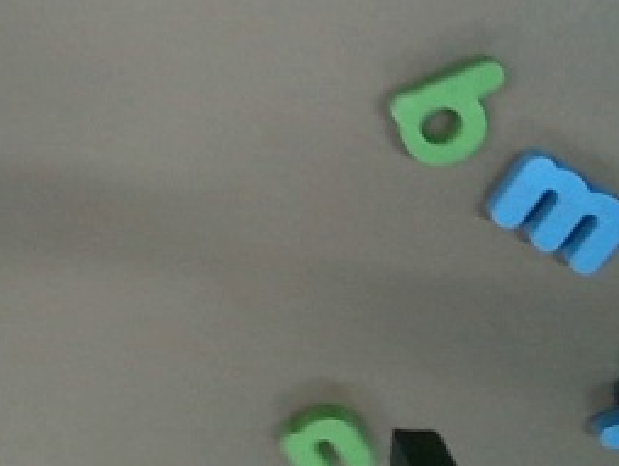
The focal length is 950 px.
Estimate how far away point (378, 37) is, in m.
0.268
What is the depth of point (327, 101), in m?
0.275
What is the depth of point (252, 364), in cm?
30.1
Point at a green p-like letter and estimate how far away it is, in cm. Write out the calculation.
Pixel: (459, 91)
Edges: (438, 74), (474, 152)
Size in the image = sqrt((474 - 438)**2 + (152 - 74)**2) = 86 px
Physical size ~ 2.5 cm
Distance from the camera = focal length * physical size / size in the image = 950 * 2.5 / 86 = 27.6 cm
